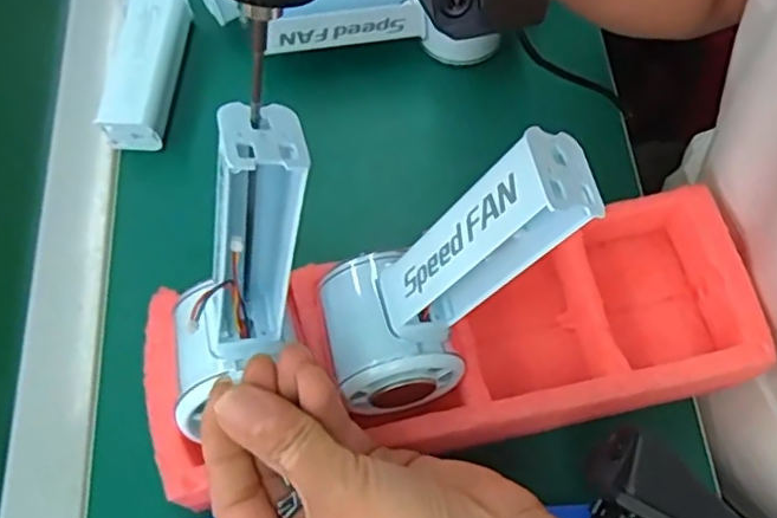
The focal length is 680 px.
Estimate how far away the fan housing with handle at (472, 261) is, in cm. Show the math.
Edge pixels: (334, 372), (596, 183)
Physical span ≈ 12.6 cm
Apparent span = √((596 - 334)² + (372 - 183)²) = 323 px
Distance from the camera = focal length × physical span / apparent span = 680 × 12.6 / 323 = 26.5 cm
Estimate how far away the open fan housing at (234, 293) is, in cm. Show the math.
Edge pixels: (232, 102), (198, 441)
Physical span ≈ 12.9 cm
Apparent span = √((232 - 198)² + (441 - 102)²) = 341 px
Distance from the camera = focal length × physical span / apparent span = 680 × 12.9 / 341 = 25.7 cm
